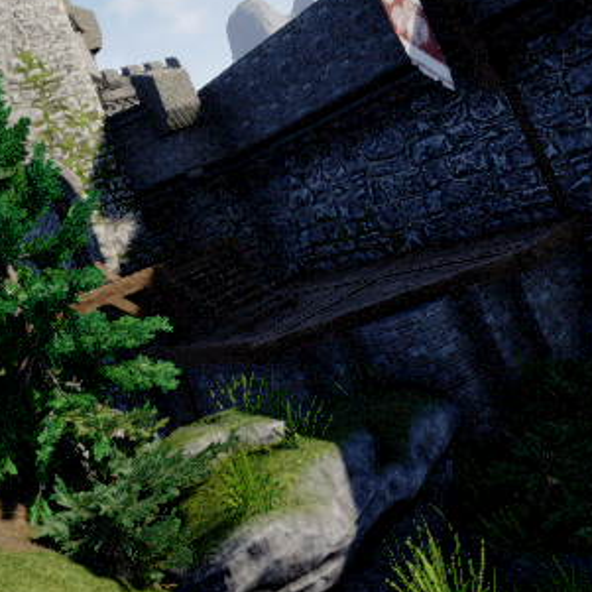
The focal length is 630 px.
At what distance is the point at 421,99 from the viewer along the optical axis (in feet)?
49.9

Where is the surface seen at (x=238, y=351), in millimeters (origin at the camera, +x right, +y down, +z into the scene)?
(-1252, 1015, 13468)

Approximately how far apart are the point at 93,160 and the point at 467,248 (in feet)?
36.3

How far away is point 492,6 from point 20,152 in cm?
982

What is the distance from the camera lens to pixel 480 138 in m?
14.7

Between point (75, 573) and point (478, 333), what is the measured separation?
8.53m

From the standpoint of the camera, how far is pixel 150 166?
19.1 metres

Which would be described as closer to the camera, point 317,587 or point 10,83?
point 317,587

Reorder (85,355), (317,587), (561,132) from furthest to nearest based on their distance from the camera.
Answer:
(561,132), (85,355), (317,587)

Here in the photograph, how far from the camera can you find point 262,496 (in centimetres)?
755

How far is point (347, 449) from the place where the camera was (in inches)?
351

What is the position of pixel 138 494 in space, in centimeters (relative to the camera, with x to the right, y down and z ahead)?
(-174, 206, 714)

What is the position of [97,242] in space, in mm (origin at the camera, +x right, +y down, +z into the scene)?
(-5889, -1630, 18000)

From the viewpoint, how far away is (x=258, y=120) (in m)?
18.7

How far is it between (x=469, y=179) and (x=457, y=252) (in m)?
2.00

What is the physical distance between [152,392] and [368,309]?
7.93 meters

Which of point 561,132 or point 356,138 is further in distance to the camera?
point 356,138

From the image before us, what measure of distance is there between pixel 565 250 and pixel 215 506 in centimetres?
945

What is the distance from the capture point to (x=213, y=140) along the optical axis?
19.8 meters

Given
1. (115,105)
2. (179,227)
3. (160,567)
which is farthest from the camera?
(115,105)

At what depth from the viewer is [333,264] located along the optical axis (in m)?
19.6

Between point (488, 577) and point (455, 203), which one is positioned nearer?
point (488, 577)

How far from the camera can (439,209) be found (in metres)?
16.2
